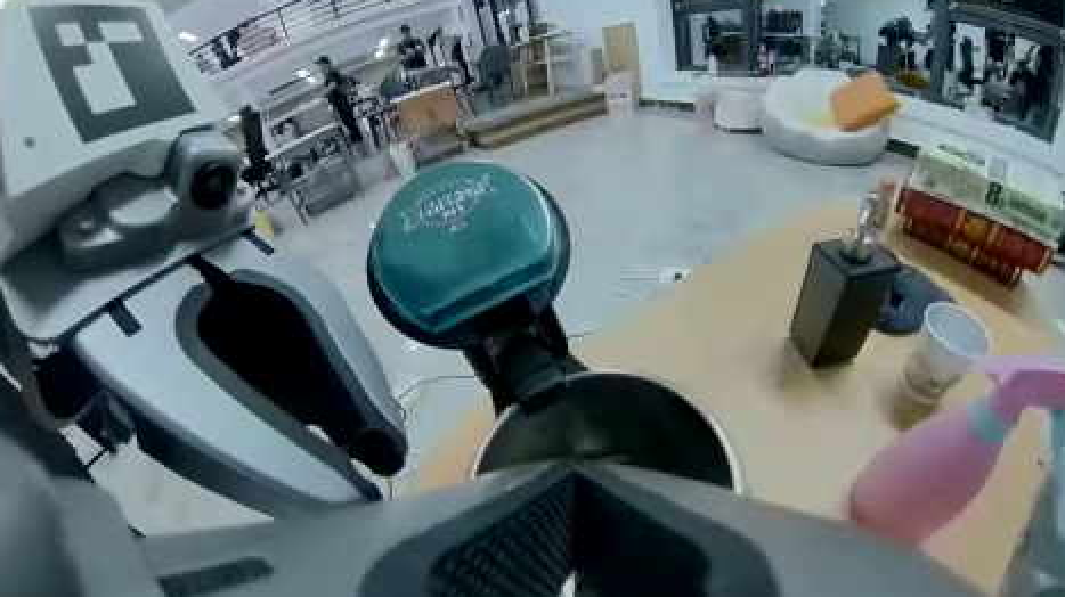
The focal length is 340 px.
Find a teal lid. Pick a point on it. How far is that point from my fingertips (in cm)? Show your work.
Where the fingertips would meet: at (563, 462), depth ≈ 10.7 cm
Teal lid: at (468, 238), depth ≈ 13.5 cm
Forward = object depth - fingertip depth = 13.5 - 10.7 = 2.8 cm
Right of the fingertips ≈ -4.0 cm
Down from the fingertips ≈ -7.8 cm
Straight-line distance = sqrt(forward^2 + right^2 + down^2) = sqrt(2.8^2 + (-4.0)^2 + (-7.8)^2) = 9.2 cm
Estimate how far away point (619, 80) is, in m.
3.49
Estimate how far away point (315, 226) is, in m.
2.68
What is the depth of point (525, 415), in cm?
13.2
